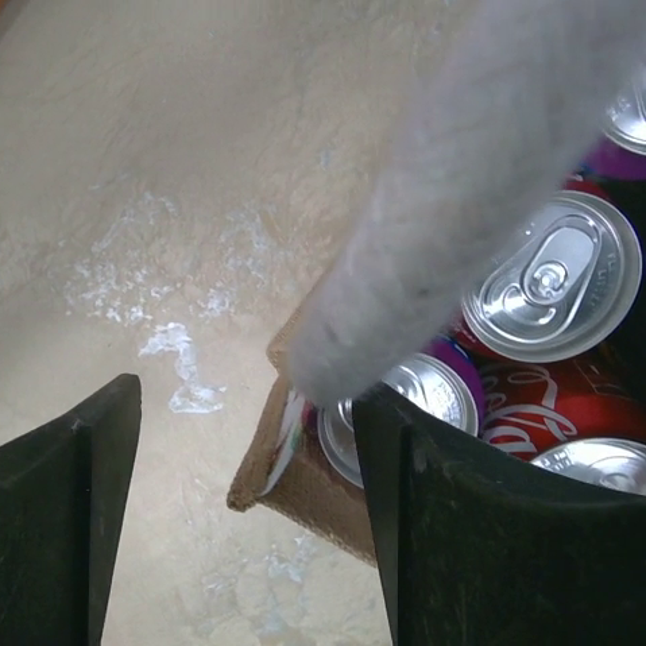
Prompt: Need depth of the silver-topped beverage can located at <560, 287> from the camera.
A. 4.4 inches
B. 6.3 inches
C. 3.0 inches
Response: B. 6.3 inches

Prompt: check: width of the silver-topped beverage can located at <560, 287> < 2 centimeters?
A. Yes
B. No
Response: B. No

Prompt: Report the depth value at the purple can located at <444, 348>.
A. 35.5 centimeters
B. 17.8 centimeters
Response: B. 17.8 centimeters

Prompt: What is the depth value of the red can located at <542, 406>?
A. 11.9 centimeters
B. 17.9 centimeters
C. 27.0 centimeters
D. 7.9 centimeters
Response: B. 17.9 centimeters

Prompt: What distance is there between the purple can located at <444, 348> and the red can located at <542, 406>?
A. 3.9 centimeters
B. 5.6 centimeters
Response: A. 3.9 centimeters

